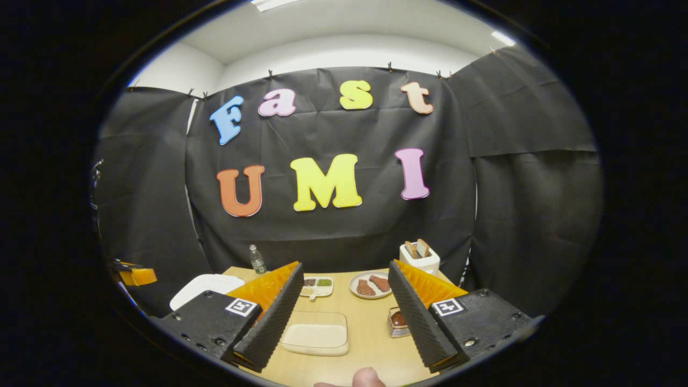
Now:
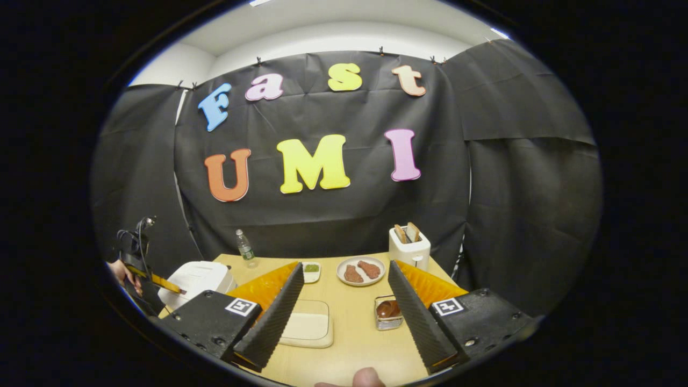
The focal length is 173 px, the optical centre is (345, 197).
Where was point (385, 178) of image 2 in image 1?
[395, 197]
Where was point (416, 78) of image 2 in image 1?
[424, 95]
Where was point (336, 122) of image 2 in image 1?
[349, 142]
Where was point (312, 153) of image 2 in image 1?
[325, 173]
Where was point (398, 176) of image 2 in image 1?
[408, 195]
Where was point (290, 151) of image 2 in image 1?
[303, 169]
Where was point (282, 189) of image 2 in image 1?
[296, 207]
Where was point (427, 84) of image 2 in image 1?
[434, 101]
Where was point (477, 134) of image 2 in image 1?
[483, 150]
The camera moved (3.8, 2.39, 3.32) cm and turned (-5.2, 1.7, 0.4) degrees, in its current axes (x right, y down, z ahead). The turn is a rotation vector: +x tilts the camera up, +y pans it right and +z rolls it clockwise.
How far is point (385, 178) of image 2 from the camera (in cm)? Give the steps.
Match in image 1: (395, 197)
Lens distortion: small
Corrected for the turn = (395, 197) rotated by (5.2, -1.7, -0.4) degrees = (390, 181)
Parallax in x = 390 - 385 = 5 px, too small to triangulate
Depth by eye ≈ 90.5 cm
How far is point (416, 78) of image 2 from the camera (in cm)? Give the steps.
Match in image 1: (424, 95)
Lens distortion: too large to triangulate
Depth by eye ≈ 84.2 cm
